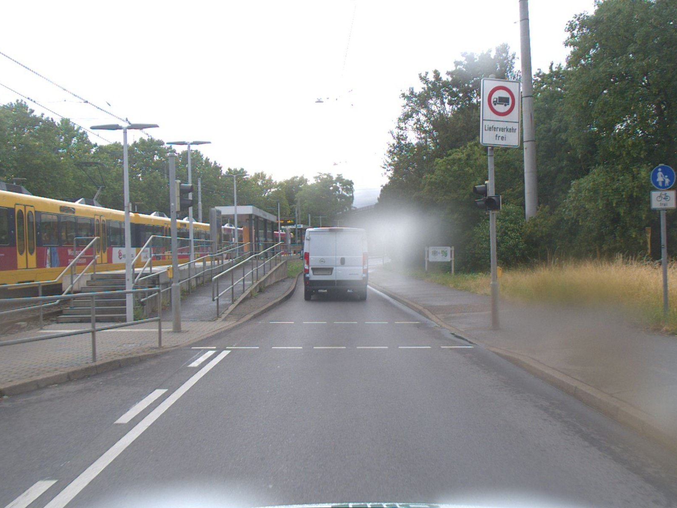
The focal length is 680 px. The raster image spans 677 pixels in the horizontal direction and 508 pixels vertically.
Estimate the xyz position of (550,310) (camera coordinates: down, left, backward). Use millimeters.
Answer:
(1179, -4628, -14814)

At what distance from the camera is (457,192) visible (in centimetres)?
3253

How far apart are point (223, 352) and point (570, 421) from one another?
5.53 metres

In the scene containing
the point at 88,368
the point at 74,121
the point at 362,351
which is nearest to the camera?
the point at 88,368

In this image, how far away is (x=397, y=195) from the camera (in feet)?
142

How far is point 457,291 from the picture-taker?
21441 mm

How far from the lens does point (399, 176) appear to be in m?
43.6

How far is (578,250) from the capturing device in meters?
26.4

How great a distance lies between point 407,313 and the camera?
1658 centimetres

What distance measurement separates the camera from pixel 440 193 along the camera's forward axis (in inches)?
1311

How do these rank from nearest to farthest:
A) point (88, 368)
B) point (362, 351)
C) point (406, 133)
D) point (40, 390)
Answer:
1. point (40, 390)
2. point (88, 368)
3. point (362, 351)
4. point (406, 133)

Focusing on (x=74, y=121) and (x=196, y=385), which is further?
(x=74, y=121)

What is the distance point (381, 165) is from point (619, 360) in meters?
34.9

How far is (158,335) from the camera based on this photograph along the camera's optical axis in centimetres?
1208

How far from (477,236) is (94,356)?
24.1 meters

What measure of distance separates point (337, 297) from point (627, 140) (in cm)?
1156

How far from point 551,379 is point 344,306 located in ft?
35.5

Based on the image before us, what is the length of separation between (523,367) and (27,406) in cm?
574

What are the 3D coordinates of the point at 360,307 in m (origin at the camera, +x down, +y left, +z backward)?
(1.35, -0.59, -18.03)

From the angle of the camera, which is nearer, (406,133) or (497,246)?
(497,246)

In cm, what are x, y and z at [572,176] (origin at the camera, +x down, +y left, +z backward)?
(-311, -985, -2856)

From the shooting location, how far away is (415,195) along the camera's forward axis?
1406 inches

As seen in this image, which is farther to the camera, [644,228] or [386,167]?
[386,167]
